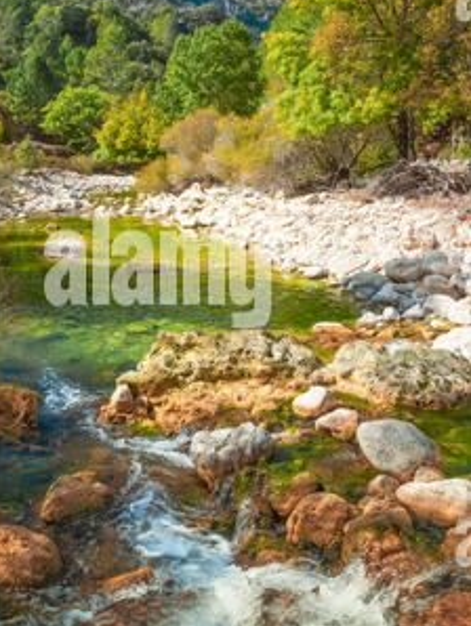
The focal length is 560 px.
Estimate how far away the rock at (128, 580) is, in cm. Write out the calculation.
Edges: (99, 588), (153, 572)
Real size ~ 37.8 cm
Size in pixels = sqrt((153 - 99)**2 + (588 - 572)**2) = 56 px
Distance from the camera = focal length * real size / size in pixels = 560 * 37.8 / 56 = 378.0 cm
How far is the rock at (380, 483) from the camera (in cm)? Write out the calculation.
Edges: (367, 485), (399, 485)
Real size ~ 25.6 cm
Size in pixels = 399 - 367 = 32 px
Distance from the camera = focal length * real size / size in pixels = 560 * 25.6 / 32 = 448.0 cm
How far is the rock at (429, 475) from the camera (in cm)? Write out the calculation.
Edges: (412, 477), (445, 477)
Real size ~ 26.6 cm
Size in pixels = 445 - 412 = 33 px
Distance from the camera = focal length * real size / size in pixels = 560 * 26.6 / 33 = 451.4 cm
